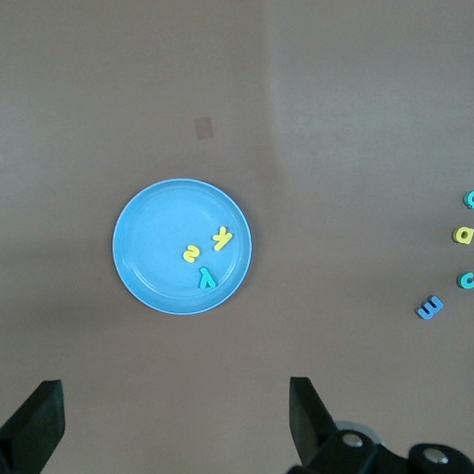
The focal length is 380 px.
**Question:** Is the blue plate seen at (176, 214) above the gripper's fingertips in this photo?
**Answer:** yes

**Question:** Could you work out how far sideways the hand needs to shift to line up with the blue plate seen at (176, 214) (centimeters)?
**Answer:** 2.9 left

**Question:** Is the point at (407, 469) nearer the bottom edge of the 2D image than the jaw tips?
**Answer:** yes

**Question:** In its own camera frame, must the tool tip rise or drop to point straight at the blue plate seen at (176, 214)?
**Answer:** up

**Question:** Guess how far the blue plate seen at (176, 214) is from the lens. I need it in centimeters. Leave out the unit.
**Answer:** 55.9

